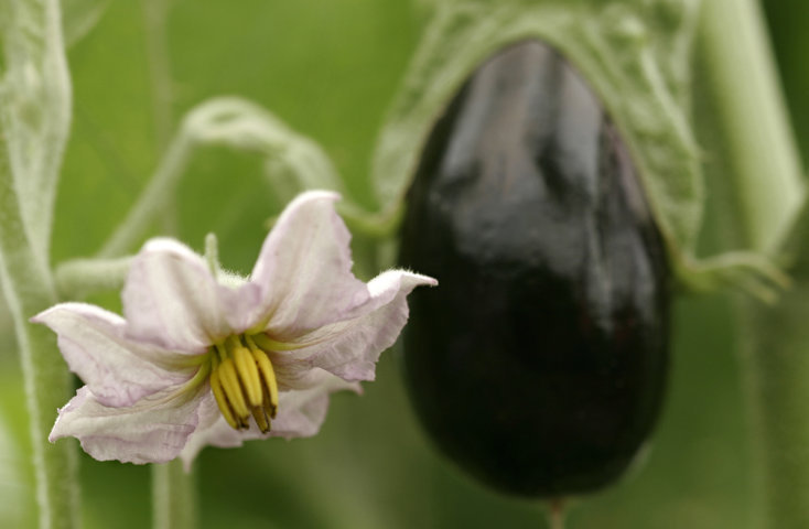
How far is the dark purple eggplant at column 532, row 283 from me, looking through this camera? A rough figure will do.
0.30 meters
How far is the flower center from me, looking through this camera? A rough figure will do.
0.22 meters
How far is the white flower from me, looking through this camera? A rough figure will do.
0.23 meters
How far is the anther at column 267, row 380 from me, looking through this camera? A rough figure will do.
0.23 meters
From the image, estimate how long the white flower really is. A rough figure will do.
0.05 meters
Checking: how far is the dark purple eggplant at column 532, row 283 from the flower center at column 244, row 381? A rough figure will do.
0.09 meters
